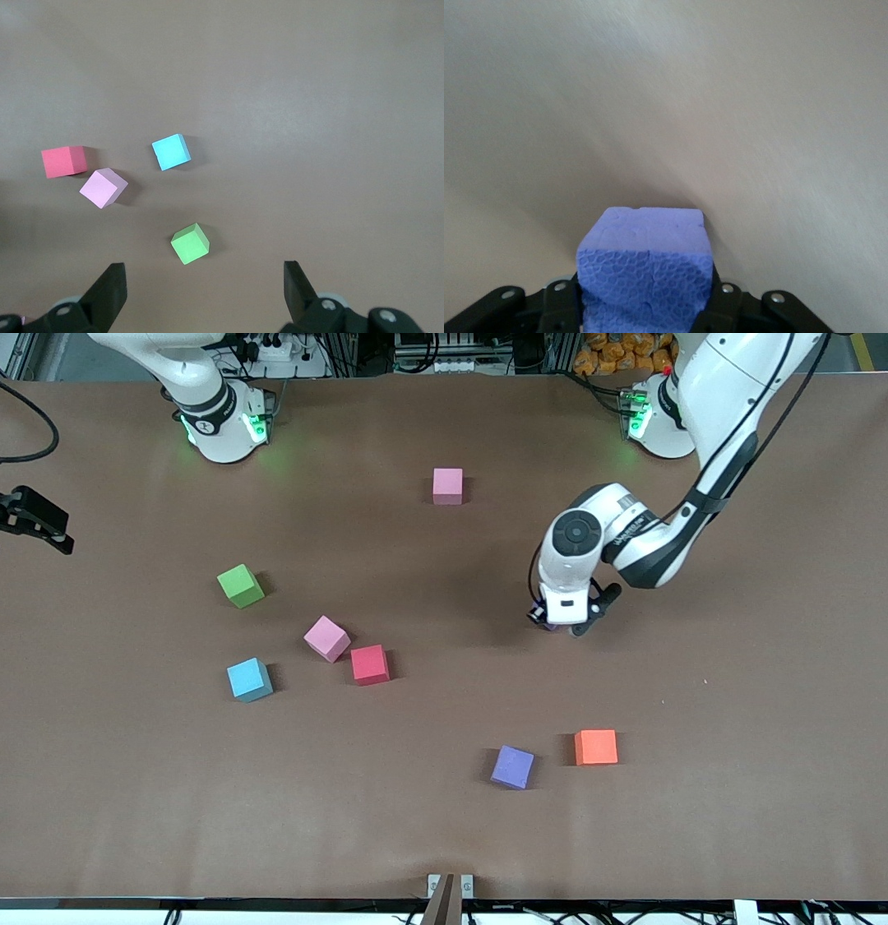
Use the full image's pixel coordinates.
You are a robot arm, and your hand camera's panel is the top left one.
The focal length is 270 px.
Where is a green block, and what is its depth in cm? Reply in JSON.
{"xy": [190, 242], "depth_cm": 57.3}
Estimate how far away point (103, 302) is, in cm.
12.0
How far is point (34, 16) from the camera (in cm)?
59.0
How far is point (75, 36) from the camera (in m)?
0.593
